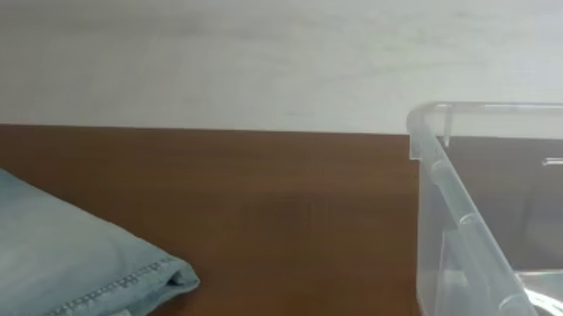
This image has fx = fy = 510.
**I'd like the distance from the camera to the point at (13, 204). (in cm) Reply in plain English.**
About 41.9 cm.

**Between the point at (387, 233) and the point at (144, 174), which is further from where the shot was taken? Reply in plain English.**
My answer is the point at (144, 174).

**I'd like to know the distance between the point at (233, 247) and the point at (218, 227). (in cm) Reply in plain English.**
Somewhere around 3.4 cm.

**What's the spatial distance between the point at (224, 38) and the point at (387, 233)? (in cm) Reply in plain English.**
Roughly 30.4 cm in a straight line.

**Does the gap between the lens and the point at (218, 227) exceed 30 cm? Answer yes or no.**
Yes

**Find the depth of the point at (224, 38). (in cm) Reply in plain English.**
I'd say 60.0 cm.

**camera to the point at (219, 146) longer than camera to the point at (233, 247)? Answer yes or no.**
Yes

